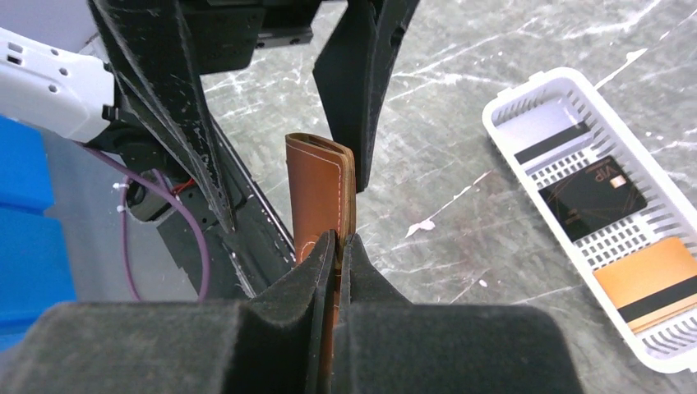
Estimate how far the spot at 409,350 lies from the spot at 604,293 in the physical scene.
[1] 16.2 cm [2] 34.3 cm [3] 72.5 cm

2

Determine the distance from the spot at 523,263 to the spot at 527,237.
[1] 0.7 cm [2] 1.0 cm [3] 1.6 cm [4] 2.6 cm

4

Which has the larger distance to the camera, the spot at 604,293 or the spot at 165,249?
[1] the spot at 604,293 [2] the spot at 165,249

2

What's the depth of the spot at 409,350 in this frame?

3.0 cm

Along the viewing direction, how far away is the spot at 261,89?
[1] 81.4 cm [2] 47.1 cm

2

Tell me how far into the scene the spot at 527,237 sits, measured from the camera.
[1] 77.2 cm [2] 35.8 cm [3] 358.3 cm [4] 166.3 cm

2

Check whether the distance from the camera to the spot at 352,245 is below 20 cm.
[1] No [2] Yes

2

